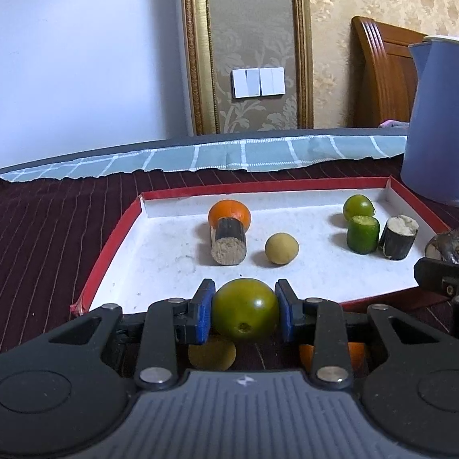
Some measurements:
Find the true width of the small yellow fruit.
3.1cm
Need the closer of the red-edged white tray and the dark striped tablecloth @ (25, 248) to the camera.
the red-edged white tray
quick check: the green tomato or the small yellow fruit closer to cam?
the green tomato
